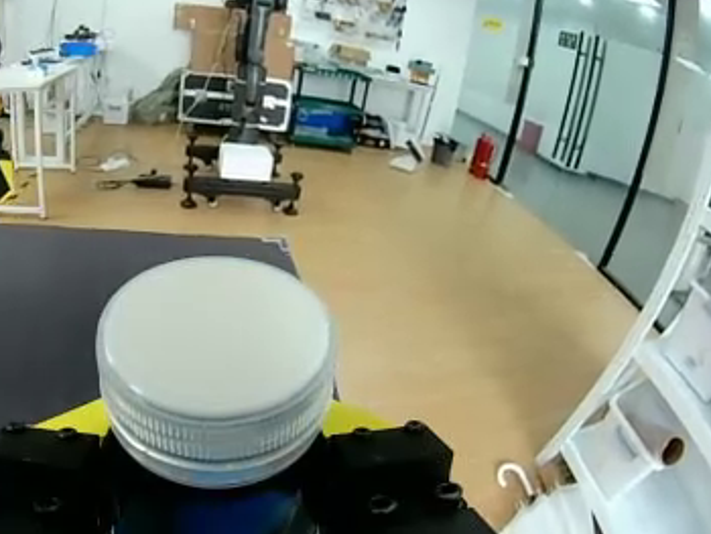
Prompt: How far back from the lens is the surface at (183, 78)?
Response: approximately 10.0 ft

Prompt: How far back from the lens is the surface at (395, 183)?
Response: approximately 11.0 ft

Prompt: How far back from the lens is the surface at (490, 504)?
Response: approximately 3.9 ft

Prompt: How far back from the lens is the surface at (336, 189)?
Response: approximately 9.8 ft

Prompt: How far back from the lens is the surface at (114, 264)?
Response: approximately 1.6 ft

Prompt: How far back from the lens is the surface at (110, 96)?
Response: approximately 10.6 ft

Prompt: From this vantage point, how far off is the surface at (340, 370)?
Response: approximately 5.2 ft

